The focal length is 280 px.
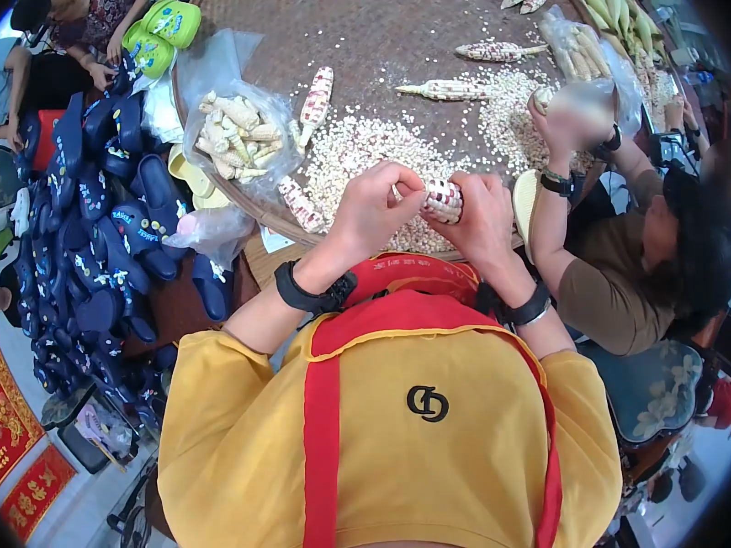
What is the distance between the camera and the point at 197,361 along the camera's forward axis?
0.777 feet

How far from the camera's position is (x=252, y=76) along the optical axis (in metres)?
0.514

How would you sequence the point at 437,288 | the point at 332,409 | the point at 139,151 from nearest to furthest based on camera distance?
the point at 332,409 → the point at 437,288 → the point at 139,151

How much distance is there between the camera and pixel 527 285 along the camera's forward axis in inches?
11.30

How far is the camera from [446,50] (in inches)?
18.82

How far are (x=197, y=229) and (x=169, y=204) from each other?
0.817ft

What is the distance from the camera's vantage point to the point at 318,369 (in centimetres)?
18.2

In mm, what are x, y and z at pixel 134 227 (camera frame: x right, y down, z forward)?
(-601, -121, 540)

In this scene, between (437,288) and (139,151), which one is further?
(139,151)

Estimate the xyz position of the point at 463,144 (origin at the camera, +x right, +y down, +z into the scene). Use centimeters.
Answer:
(22.0, -28.2, 54.2)

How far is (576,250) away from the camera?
1.576 ft

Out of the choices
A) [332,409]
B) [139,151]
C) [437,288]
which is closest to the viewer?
[332,409]

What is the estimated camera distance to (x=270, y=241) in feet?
2.190

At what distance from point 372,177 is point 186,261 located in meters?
0.693

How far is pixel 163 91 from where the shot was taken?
1.543ft

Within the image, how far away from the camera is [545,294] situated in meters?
0.287

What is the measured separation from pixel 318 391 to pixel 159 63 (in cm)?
79.8

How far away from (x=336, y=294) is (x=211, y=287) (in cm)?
50.1

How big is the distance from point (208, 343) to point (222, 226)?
0.263 metres

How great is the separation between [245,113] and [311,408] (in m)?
0.546

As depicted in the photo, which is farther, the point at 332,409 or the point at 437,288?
the point at 437,288

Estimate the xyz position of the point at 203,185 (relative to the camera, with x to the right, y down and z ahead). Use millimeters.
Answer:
(-391, -216, 572)

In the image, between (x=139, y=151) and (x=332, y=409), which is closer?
(x=332, y=409)
